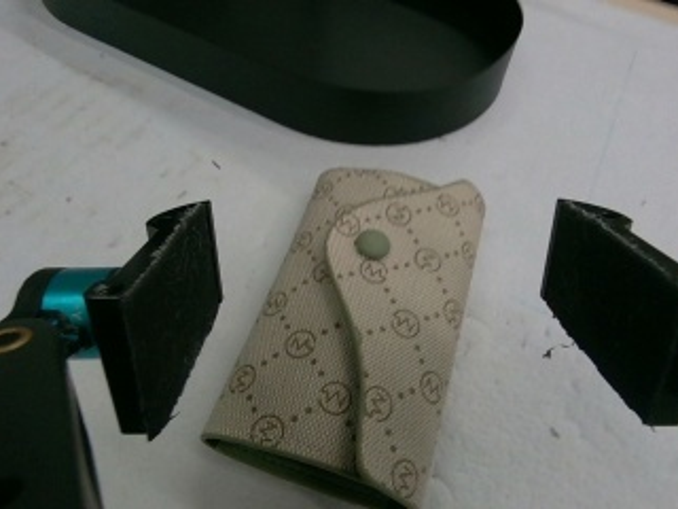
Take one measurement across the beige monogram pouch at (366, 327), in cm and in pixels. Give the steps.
Physical size ≈ 5.7 cm
Edge pixels: (267, 297), (452, 354)
Size in the image = √((452 - 267)² + (354 - 297)²) = 194 px
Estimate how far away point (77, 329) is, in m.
0.078
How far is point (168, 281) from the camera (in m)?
0.085
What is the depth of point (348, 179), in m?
0.168
